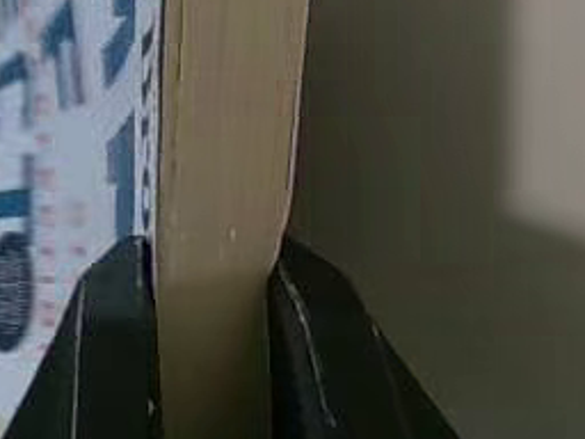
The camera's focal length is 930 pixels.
What depth would a depth sensor at the camera report for the point at 449,433 in cm?
=> 7.9 centimetres.
Between the point at 273,209 and the point at 449,433, how far is it in cm?
=> 2.5 centimetres.
Out of the point at 42,392 and the point at 110,76, which is closer in?
=> The point at 42,392.
How far back from the lens is the point at 193,97 in cm?
=> 8.5 centimetres.
How far off is the point at 273,209 from whoever took this picture in cm?
=> 9.0 centimetres.
depth of the point at 375,332
Answer in cm.
=> 8.5 centimetres.
Give me the range from the camera to the point at 284,305. Answer in cm.
=> 8.6 centimetres.
